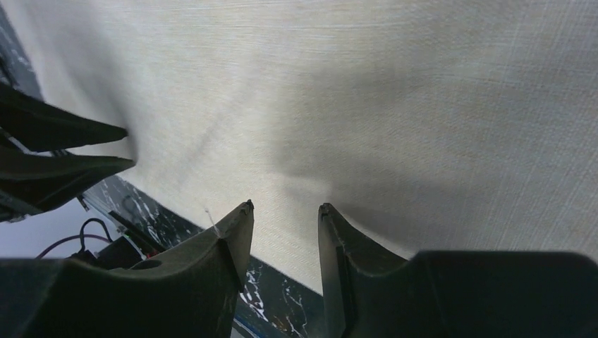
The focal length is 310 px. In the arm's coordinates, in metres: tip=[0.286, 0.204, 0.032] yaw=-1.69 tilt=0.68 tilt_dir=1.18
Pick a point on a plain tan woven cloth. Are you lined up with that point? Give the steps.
Plain tan woven cloth: at (403, 109)
Going straight down, the gripper lands at: (308, 185)
Error right in the image ≈ 0.038 m
Error up in the image ≈ 0.058 m
Image right, in the arm's axes = (cos(yaw), sin(yaw)) = (cos(-1.69), sin(-1.69)) = (-0.119, -0.993)
Image up, in the arm's axes = (-sin(yaw), cos(yaw)) = (0.993, -0.119)
Move = error right × image right + error up × image up = 0.038 × (-0.119, -0.993) + 0.058 × (0.993, -0.119) = (0.053, -0.045) m
Goal = tip + move = (0.286, 0.204) + (0.053, -0.045) = (0.339, 0.159) m
Length of the move = √(0.053² + (-0.045)²) = 0.070 m
Lined up (within 0.02 m)? 0.070 ≥ 0.02, so no
